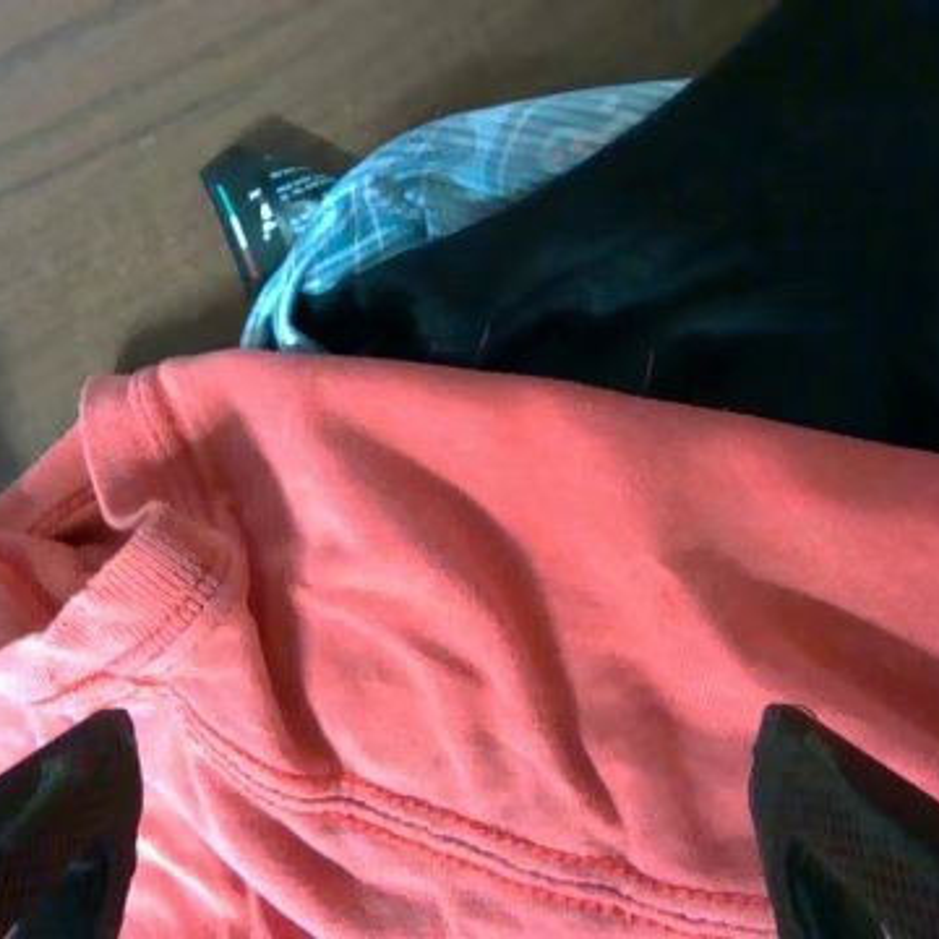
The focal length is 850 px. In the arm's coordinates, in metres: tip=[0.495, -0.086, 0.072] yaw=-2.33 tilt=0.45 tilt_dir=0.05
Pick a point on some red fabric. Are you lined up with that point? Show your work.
Red fabric: at (444, 598)
Going straight down, the gripper lands at: (546, 631)
Offset right in the picture ~ -0.017 m
Offset up in the picture ~ 0.005 m
Picture right, in the arm's axes = (cos(yaw), sin(yaw)) = (cos(-2.33), sin(-2.33)) = (-0.688, -0.725)
Picture up, in the arm's axes = (-sin(yaw), cos(yaw)) = (0.725, -0.688)
Move = offset right * picture right + offset up * picture up = -0.017 * (-0.688, -0.725) + 0.005 * (0.725, -0.688) = (0.015, 0.009) m
Goal = tip + move = (0.495, -0.086) + (0.015, 0.009) = (0.510, -0.077) m
Length of the move = sqrt(0.015**2 + 0.009**2) = 0.017 m
Lined up (within 0.02 m)? 0.017 < 0.02, so yes
